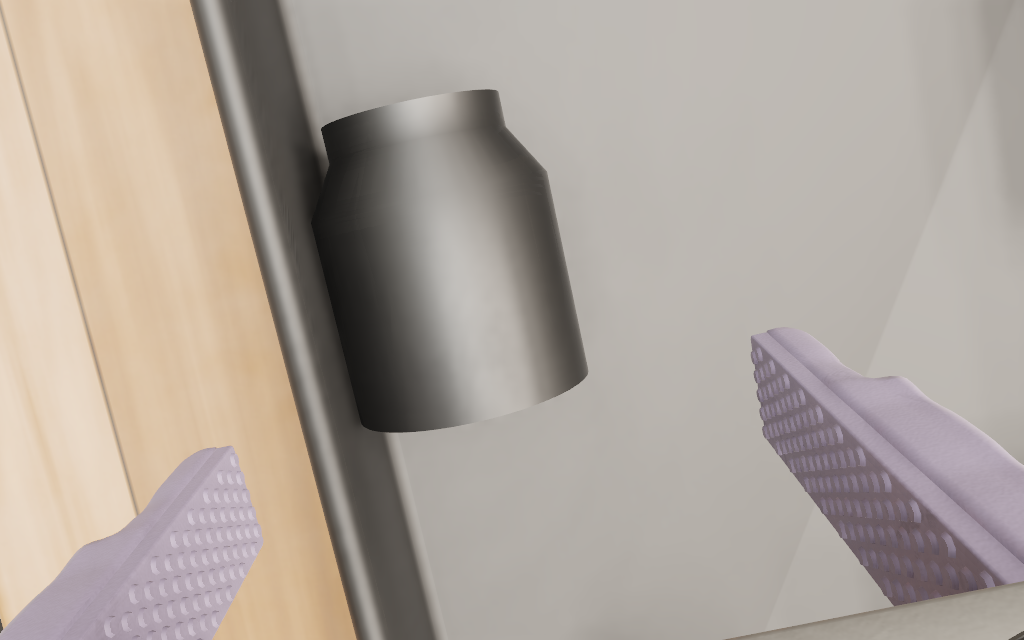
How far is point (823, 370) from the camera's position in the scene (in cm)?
15.0

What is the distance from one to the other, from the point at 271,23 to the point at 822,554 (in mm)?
260

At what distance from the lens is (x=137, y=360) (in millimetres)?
295

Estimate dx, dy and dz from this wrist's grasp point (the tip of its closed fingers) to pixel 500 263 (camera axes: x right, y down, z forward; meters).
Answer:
(0.000, -0.041, 0.040)

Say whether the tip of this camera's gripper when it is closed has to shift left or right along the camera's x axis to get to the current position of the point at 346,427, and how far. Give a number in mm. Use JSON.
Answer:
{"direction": "left", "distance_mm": 42}

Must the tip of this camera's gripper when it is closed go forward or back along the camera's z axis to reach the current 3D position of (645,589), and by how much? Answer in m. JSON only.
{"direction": "forward", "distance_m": 0.126}

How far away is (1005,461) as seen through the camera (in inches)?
4.29

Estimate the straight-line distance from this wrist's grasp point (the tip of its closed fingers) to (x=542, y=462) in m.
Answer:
0.121

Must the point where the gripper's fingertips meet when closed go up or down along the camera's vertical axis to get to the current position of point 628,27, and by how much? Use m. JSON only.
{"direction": "up", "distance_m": 0.122}

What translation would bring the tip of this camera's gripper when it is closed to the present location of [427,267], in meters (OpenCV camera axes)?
(-0.019, -0.039, 0.036)

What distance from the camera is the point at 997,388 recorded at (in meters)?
0.309

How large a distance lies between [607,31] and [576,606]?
200 mm

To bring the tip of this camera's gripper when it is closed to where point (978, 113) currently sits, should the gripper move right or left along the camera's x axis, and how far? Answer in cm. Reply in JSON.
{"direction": "right", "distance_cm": 16.3}

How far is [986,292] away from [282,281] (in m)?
0.243

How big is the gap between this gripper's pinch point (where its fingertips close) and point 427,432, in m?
0.117

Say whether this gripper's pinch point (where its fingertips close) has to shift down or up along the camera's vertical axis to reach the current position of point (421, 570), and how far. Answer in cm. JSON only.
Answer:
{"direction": "down", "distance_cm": 6.2}

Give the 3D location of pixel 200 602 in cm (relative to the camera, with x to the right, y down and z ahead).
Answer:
(-5.5, 5.0, 15.2)

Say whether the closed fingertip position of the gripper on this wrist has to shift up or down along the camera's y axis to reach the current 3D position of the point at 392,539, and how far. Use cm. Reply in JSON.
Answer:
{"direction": "down", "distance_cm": 4.2}

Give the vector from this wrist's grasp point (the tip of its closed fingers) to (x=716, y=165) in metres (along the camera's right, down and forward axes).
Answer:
(0.072, -0.078, 0.108)

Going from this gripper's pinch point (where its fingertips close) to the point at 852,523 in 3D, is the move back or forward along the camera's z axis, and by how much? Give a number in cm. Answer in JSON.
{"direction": "back", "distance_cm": 4.9}
